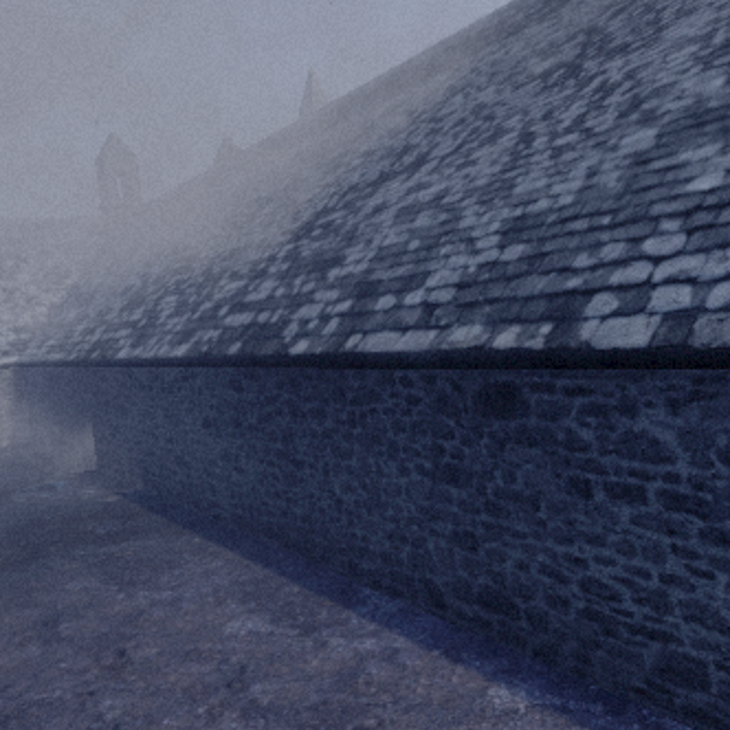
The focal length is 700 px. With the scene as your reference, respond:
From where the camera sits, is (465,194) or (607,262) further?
(465,194)

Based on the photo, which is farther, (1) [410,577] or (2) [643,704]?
(1) [410,577]

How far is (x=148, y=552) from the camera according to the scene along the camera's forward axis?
11243 mm

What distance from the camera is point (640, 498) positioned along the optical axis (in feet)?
17.9

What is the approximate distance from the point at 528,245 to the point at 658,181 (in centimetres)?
135

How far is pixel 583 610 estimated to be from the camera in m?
6.10

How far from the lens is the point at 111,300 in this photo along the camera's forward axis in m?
20.9

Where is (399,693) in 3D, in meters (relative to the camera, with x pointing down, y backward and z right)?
(2.86, -6.40, 0.31)

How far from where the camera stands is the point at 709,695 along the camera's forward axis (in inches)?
207

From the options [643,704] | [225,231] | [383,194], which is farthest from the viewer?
[225,231]

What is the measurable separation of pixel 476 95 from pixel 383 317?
17.9 feet

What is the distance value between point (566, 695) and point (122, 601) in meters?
5.87

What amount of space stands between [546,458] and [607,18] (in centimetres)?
715

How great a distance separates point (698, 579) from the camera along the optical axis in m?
5.18

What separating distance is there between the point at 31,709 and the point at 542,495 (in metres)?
5.21

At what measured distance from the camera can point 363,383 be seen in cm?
825

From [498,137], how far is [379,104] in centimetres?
777

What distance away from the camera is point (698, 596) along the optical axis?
5.20m

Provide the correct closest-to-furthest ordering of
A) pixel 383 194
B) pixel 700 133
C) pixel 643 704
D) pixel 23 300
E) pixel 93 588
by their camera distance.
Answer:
pixel 643 704
pixel 700 133
pixel 93 588
pixel 383 194
pixel 23 300

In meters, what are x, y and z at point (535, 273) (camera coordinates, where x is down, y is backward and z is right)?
(-0.89, -6.61, 1.62)

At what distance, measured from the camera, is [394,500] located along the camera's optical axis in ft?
26.6

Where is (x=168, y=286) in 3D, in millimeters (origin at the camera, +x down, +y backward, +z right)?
(-1957, -17063, -4766)

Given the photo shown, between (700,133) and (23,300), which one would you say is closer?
(700,133)
